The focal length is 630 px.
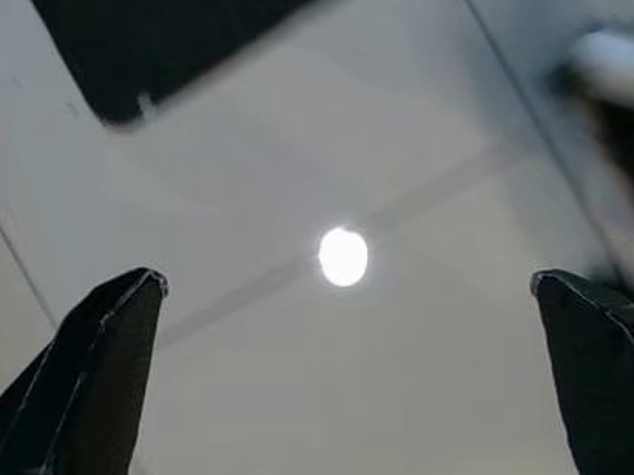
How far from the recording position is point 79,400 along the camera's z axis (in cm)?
7.6

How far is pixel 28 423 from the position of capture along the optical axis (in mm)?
72

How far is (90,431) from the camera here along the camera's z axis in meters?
0.078

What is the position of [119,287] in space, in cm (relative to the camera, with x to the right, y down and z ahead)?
(-3.2, 0.8, 10.1)

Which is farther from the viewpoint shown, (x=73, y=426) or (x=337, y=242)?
(x=337, y=242)

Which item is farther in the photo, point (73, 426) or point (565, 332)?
point (565, 332)

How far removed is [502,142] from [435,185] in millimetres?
76

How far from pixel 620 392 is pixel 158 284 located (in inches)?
3.02

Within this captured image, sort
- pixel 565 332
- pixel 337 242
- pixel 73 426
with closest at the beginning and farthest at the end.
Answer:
pixel 73 426 → pixel 565 332 → pixel 337 242

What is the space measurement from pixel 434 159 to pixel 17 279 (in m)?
0.518

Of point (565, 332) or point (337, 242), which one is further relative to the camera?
point (337, 242)

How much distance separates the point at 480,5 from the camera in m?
0.591

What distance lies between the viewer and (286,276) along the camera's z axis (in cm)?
66.9

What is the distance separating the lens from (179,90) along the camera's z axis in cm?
66.3

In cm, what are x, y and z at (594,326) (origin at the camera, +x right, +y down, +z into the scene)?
(4.2, 1.3, 9.4)

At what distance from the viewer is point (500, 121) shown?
0.603 metres

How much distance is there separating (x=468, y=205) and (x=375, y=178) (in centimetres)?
9.6

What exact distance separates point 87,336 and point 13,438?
0.67 inches

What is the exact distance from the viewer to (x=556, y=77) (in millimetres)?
587

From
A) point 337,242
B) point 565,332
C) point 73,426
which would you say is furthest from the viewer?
point 337,242

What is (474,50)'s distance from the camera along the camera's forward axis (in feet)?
1.964

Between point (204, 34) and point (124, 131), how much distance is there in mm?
144

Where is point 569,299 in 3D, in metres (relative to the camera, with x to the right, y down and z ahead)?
(0.042, 0.010, 0.104)
